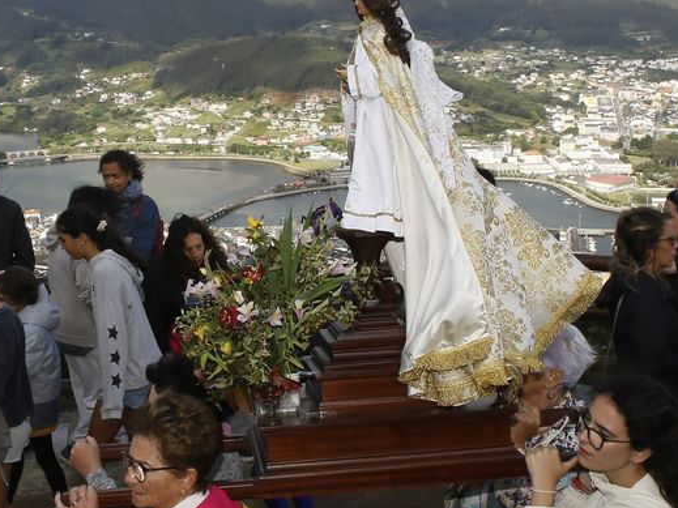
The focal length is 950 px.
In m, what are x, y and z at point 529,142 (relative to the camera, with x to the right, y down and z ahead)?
(8.00, -4.69, 41.31)

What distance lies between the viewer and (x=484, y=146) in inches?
1434

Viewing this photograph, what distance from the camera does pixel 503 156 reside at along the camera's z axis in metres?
32.0

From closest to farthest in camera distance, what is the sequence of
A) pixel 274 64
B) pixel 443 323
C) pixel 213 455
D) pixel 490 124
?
pixel 213 455, pixel 443 323, pixel 490 124, pixel 274 64

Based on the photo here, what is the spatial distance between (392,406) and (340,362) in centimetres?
26

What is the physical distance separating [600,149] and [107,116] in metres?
32.4

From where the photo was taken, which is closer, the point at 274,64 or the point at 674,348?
the point at 674,348

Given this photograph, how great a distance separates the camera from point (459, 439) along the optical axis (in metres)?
3.60

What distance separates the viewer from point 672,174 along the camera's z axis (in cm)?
3478

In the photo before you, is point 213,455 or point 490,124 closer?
point 213,455

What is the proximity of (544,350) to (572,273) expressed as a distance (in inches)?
13.6

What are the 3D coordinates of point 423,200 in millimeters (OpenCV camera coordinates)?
(307, -197, 3562)

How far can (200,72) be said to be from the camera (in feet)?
230

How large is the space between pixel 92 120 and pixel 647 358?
186 feet

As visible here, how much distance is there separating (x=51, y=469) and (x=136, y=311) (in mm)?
991

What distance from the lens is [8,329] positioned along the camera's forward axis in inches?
167

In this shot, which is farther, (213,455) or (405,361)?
(405,361)

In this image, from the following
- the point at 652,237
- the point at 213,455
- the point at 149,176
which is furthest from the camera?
the point at 149,176

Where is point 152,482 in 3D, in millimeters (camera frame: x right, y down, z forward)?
(-486, 593, 2407)

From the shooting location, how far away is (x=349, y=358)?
3.66 m

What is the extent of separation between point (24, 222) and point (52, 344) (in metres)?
1.77

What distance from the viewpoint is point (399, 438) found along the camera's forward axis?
11.7 feet

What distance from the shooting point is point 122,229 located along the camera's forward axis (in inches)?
242
